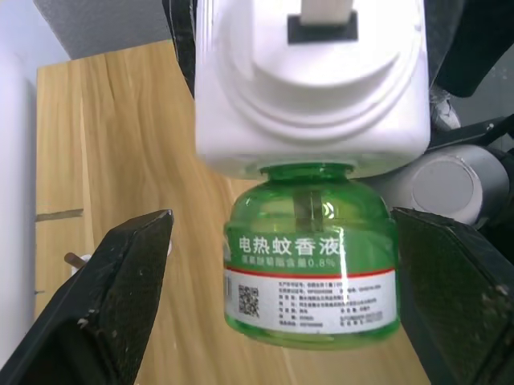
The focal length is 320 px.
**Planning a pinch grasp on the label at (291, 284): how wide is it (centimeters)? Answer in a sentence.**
To fit around the label at (291, 284), the fingers should spread 2.0 centimeters.

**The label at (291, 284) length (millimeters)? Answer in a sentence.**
The estimate for the length of the label at (291, 284) is 42 millimeters.

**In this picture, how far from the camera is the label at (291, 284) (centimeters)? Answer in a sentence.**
The camera sees the label at (291, 284) at a depth of 6.9 centimeters.

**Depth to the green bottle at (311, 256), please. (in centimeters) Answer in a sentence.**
From where the picture was taken, the green bottle at (311, 256) is about 6.9 centimeters away.

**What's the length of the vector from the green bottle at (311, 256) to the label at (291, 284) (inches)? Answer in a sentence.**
The segment joining the green bottle at (311, 256) and the label at (291, 284) has a length of 0.3 inches.

